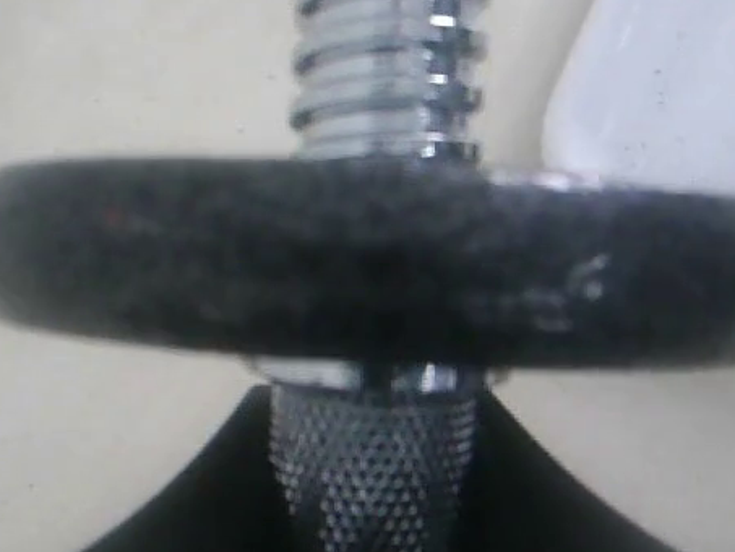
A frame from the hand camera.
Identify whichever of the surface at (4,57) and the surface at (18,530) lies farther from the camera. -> surface at (4,57)
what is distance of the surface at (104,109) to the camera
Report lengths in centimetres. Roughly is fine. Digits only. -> 24
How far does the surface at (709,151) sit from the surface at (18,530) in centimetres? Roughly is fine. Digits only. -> 20
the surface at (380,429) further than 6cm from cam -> Yes
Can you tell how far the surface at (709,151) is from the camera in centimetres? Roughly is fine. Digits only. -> 22
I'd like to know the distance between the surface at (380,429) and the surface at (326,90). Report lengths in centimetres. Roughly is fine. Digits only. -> 4
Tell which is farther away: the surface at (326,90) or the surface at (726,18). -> surface at (726,18)
